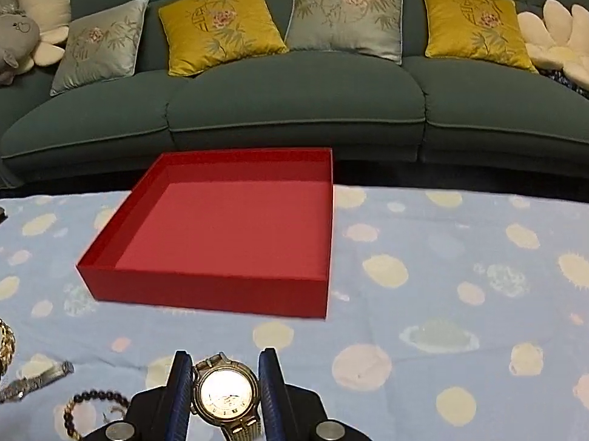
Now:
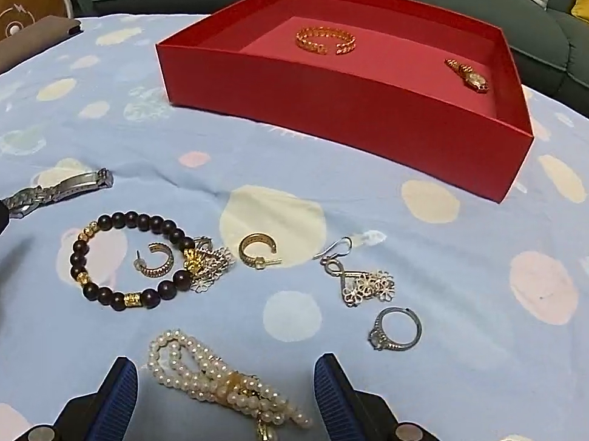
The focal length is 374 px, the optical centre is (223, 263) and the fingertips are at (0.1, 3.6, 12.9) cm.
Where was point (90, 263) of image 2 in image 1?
[77, 426]
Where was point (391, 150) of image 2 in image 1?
[243, 306]
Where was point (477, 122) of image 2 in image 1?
[290, 282]
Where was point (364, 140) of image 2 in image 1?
[224, 305]
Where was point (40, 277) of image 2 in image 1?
[48, 439]
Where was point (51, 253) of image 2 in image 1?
[50, 424]
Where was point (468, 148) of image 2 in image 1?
[289, 297]
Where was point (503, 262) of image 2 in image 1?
[328, 362]
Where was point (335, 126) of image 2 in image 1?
[203, 302]
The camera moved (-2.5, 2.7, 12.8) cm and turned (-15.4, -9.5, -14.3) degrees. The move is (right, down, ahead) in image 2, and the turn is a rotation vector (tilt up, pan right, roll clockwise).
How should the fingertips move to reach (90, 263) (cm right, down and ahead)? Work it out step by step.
Same point in image 1: (77, 426)
Lens distortion: too large to triangulate
Depth by eye ≈ 18.0 cm
Right of the camera ≈ -6.7 cm
Down from the camera ≈ 0.0 cm
Offset = (right, down, depth) - fingertips = (-6.7, 0.0, 18.0) - (0.1, 3.6, 12.9) = (-6.8, -3.6, 5.1) cm
Between the fingers? no
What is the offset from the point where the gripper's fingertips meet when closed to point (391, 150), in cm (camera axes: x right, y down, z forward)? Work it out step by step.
Same point in image 1: (243, 306)
Lens distortion: too large to triangulate
Depth by eye ≈ 19.1 cm
Right of the camera ≈ 9.6 cm
Down from the camera ≈ -6.4 cm
Offset = (right, down, depth) - fingertips = (9.6, -6.4, 19.1) - (0.1, 3.6, 12.9) = (9.5, -10.0, 6.2) cm
Between the fingers? no
